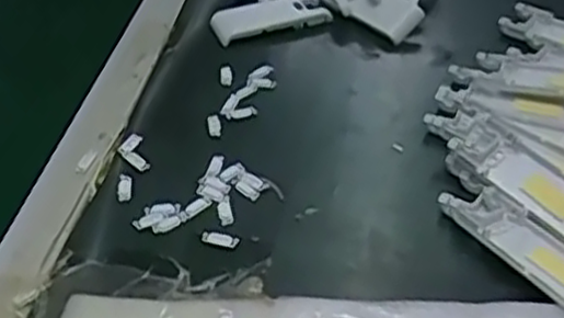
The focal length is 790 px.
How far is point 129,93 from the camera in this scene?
0.622m

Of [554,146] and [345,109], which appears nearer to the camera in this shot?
[554,146]

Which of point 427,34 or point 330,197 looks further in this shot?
point 427,34

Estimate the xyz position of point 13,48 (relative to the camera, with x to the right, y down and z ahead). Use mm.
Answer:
(-473, -194, 1372)

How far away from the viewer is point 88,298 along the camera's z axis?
0.464 metres

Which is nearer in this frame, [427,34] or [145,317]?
[145,317]

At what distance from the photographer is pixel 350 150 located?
1.908 ft

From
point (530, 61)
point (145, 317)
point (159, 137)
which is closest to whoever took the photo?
point (145, 317)

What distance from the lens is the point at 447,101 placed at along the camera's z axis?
0.603 metres

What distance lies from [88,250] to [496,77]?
334 millimetres

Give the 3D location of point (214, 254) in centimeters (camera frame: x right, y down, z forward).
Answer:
(-4.3, 6.1, 50.5)

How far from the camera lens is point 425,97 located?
2.014 feet

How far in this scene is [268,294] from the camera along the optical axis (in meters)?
0.465

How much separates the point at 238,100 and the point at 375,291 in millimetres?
207

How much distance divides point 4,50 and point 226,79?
87.2 cm

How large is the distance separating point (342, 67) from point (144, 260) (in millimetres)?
258

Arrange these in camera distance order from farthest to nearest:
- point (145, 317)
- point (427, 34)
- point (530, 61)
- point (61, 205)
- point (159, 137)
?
point (427, 34) → point (530, 61) → point (159, 137) → point (61, 205) → point (145, 317)

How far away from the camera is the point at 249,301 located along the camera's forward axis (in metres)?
0.457

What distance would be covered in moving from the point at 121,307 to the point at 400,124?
0.846 ft

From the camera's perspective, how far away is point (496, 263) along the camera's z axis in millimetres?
487

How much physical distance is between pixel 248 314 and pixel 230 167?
141 mm

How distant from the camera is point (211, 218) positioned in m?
0.527

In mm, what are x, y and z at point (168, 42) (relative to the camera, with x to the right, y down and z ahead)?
(-98, -100, 676)
